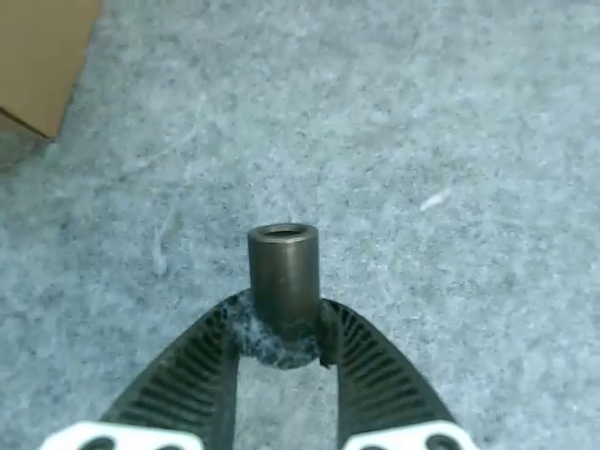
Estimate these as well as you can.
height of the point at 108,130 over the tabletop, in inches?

Its height is 0.0 in.

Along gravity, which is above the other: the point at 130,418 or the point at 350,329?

The point at 130,418 is higher.

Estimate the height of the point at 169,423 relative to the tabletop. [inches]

Its height is 2.9 in.

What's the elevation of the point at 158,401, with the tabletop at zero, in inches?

It's 2.8 in up.

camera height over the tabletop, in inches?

It's 6.2 in up.

